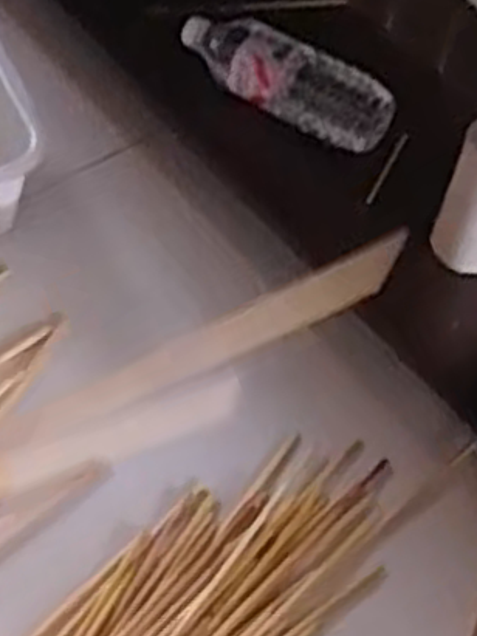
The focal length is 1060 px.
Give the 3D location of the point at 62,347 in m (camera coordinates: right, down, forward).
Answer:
(-0.168, 0.028, 1.002)

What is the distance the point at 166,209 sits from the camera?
110.6cm

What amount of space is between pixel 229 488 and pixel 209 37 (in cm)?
46.3

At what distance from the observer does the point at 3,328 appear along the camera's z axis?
1.020m

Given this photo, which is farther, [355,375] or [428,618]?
[355,375]

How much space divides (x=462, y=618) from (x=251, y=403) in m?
0.261

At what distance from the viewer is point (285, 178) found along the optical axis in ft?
3.892

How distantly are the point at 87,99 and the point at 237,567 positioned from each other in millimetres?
587

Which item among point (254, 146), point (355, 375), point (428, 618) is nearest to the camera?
point (428, 618)

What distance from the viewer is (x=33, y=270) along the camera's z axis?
41.91 inches

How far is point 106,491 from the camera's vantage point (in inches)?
35.83

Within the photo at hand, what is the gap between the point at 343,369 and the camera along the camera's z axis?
3.252ft

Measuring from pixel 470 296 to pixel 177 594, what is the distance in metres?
0.372

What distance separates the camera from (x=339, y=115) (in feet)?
3.436

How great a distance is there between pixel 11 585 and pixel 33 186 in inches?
18.97

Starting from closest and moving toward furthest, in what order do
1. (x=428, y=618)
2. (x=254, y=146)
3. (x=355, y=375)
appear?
(x=428, y=618) < (x=355, y=375) < (x=254, y=146)

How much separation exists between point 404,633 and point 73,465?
317 mm

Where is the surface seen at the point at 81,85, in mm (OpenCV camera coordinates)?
(-179, -260, 1218)

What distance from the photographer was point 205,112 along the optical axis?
120.7 centimetres

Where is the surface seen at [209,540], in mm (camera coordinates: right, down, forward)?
(-24, 191, 892)

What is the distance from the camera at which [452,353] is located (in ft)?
3.176

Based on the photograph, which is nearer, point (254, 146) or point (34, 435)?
point (34, 435)

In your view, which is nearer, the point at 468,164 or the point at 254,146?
the point at 468,164
